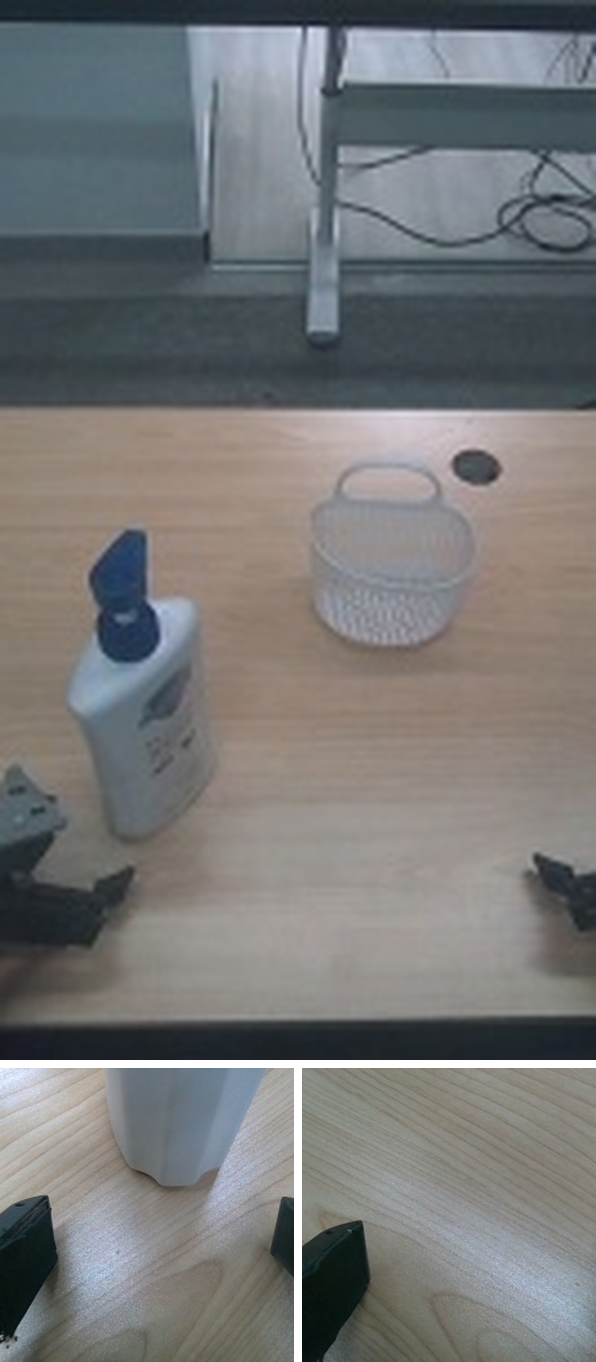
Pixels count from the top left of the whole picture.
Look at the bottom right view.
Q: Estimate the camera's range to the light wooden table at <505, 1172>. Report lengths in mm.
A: 115 millimetres
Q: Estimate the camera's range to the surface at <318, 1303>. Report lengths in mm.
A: 64 millimetres
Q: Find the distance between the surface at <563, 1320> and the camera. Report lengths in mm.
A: 87 millimetres
